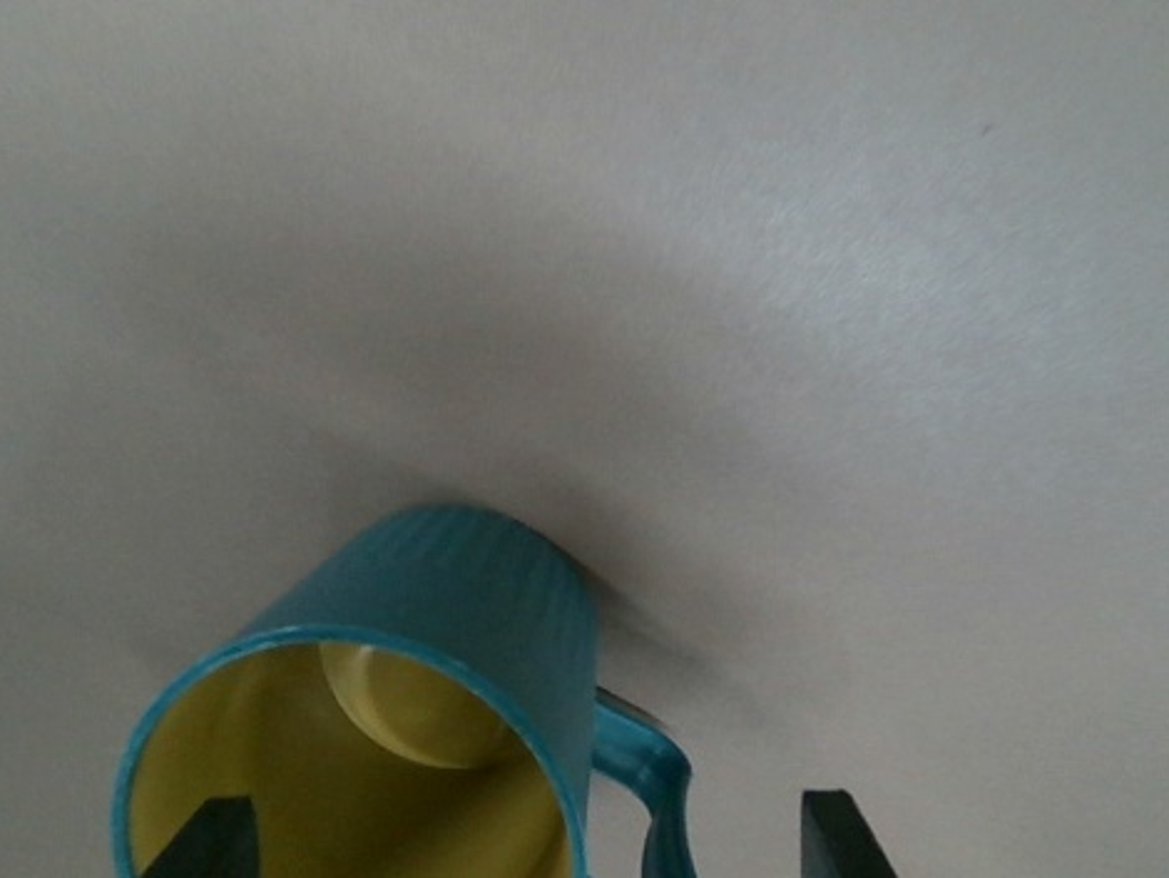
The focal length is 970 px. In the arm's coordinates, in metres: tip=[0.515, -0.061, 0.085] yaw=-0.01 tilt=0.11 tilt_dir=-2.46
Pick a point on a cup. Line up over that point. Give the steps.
Cup: at (414, 722)
Spot straight below the gripper: (575, 632)
Error right in the image: about -0.044 m
Error up in the image: about -0.025 m
Image right, in the arm's axes = (cos(yaw), sin(yaw)) = (cos(-0.01), sin(-0.01)) = (1.000, -0.010)
Image up, in the arm's axes = (-sin(yaw), cos(yaw)) = (0.010, 1.000)
Move = error right * image right + error up * image up = -0.044 * (1.000, -0.010) + (-0.025) * (0.010, 1.000) = (-0.044, -0.025) m
New position = tip + move = (0.515, -0.061) + (-0.044, -0.025) = (0.471, -0.086) m
Distance to move = sqrt((-0.044)^2 + (-0.025)^2) = 0.051 m
Lined up to begin with (within 0.02 m)? 0.051 >= 0.02, so no
